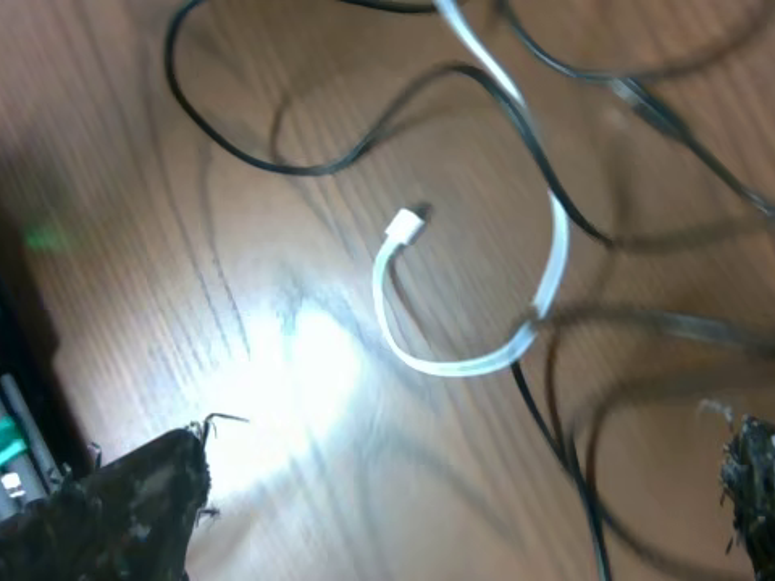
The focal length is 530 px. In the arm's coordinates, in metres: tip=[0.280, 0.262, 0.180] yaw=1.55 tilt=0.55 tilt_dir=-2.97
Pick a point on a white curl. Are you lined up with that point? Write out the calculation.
White curl: pixel (454, 368)
Going straight down, the gripper lands at: (494, 390)
Gap right in the image: about -0.021 m
Gap up in the image: about 0.012 m
Image right, in the arm's axes = (cos(yaw), sin(yaw)) = (cos(1.55), sin(1.55)) = (0.021, 1.000)
Image up, in the arm's axes = (-sin(yaw), cos(yaw)) = (-1.000, 0.021)
Move = gap right * image right + gap up * image up = -0.021 * (0.021, 1.000) + 0.012 * (-1.000, 0.021) = (-0.012, -0.021) m
Goal = tip + move = (0.280, 0.262) + (-0.012, -0.021) = (0.268, 0.241) m
Length of the move = sqrt((-0.012)^2 + (-0.021)^2) = 0.024 m
Lined up (within 0.02 m)? 0.024 >= 0.02, so no
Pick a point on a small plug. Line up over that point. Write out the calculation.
Small plug: pixel (410, 228)
Going straight down, the gripper lands at: (494, 390)
Gap right in the image: about -0.047 m
Gap up in the image: about 0.089 m
Image right, in the arm's axes = (cos(yaw), sin(yaw)) = (cos(1.55), sin(1.55)) = (0.021, 1.000)
Image up, in the arm's axes = (-sin(yaw), cos(yaw)) = (-1.000, 0.021)
Move = gap right * image right + gap up * image up = -0.047 * (0.021, 1.000) + 0.089 * (-1.000, 0.021) = (-0.090, -0.045) m
Goal = tip + move = (0.280, 0.262) + (-0.090, -0.045) = (0.190, 0.217) m
Length of the move = sqrt((-0.090)^2 + (-0.045)^2) = 0.101 m
Lined up to begin with (within 0.02 m)? 0.101 >= 0.02, so no
